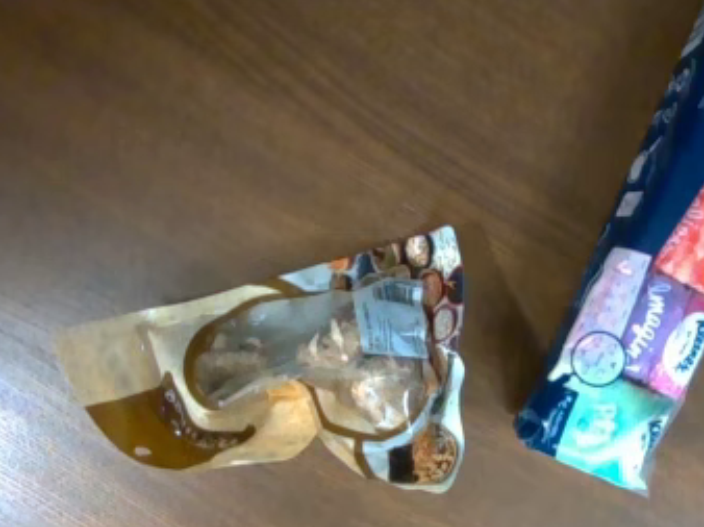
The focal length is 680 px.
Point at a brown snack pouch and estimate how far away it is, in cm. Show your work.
Location: (307, 355)
Opposite edges: (117, 446), (459, 354)
Apparent size = √((459 − 117)² + (446 − 354)²) = 354 px
True size ≈ 17.8 cm
Depth = focal length × true size ÷ apparent size = 680 × 17.8 ÷ 354 = 34.2 cm
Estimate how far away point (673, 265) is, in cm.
32.3
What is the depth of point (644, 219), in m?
0.33
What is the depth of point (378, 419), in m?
0.34
